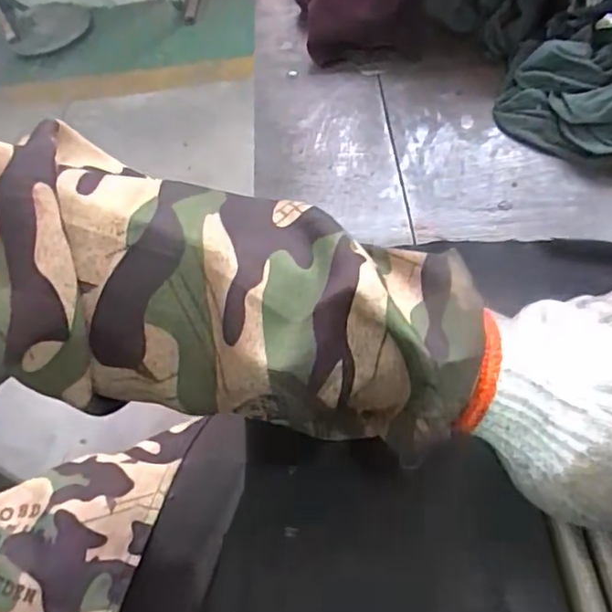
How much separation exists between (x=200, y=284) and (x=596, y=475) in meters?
0.17

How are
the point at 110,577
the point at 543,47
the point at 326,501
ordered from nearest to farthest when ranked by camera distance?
the point at 326,501 < the point at 110,577 < the point at 543,47

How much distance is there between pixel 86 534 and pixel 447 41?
1.521 ft

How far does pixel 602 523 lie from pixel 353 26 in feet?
1.42

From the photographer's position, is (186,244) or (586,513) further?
(586,513)

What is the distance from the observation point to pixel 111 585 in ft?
1.22

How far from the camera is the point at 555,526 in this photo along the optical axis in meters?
0.25

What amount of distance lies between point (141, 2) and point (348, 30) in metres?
1.55

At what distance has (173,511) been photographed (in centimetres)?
39.3

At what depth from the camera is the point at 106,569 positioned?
1.240ft

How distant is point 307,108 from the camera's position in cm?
45.3

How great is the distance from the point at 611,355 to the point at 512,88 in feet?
0.83

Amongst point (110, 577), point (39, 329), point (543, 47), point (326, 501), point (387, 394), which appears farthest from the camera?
point (543, 47)

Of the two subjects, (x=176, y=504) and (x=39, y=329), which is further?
(x=176, y=504)

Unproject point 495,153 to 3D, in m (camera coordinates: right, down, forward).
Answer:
(0.140, -0.112, 0.406)

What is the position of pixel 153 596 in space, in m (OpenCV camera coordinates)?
(-0.092, 0.175, 0.378)

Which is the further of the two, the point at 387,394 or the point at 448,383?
the point at 387,394

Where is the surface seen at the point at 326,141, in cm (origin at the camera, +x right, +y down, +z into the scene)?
(1.6, -12.6, 42.9)

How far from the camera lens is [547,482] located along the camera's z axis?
0.24m

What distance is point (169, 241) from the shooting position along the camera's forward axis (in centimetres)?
21.5

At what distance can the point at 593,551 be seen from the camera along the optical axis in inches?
9.79

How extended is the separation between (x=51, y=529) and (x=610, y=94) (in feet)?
1.54

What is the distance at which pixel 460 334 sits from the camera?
0.22 meters
